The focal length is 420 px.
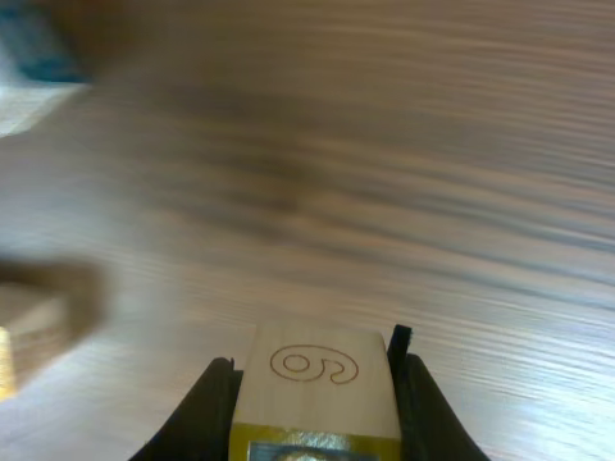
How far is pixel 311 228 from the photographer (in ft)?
0.468

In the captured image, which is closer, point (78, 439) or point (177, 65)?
point (177, 65)

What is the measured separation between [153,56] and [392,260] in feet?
0.340

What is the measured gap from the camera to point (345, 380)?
77mm

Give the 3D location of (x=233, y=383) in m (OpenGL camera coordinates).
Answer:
(-0.014, -0.029, -0.078)

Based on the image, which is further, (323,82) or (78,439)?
(78,439)

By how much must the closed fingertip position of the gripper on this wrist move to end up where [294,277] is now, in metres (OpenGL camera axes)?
(-0.001, 0.018, -0.054)

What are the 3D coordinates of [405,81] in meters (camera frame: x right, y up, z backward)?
(0.029, 0.045, -0.125)

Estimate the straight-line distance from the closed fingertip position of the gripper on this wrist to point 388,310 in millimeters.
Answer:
62

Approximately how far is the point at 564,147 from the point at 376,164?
55 millimetres

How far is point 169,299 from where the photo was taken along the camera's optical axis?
158 mm

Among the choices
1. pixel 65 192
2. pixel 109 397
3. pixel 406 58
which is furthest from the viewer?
pixel 109 397

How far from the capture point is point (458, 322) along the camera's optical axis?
0.478 feet

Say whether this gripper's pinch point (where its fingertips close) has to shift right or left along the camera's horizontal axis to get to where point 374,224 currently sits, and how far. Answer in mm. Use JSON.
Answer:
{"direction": "right", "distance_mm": 26}

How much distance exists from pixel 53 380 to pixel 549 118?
0.216 meters

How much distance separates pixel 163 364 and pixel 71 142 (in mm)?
93

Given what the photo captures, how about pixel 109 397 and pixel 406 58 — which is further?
pixel 109 397

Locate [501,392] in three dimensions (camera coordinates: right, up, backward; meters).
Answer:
(0.070, -0.058, -0.151)

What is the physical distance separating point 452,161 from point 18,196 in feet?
0.517

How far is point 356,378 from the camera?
0.078 metres

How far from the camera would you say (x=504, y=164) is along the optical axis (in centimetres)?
12.8

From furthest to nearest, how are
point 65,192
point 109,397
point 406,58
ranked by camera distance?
point 109,397 → point 65,192 → point 406,58

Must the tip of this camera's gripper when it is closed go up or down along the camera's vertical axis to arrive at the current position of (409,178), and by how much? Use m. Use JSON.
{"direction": "up", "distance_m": 0.051}

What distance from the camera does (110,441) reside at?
18.5 cm

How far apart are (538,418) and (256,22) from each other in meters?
0.167

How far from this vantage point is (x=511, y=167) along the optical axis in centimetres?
12.8

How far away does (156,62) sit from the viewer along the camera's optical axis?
0.133 metres
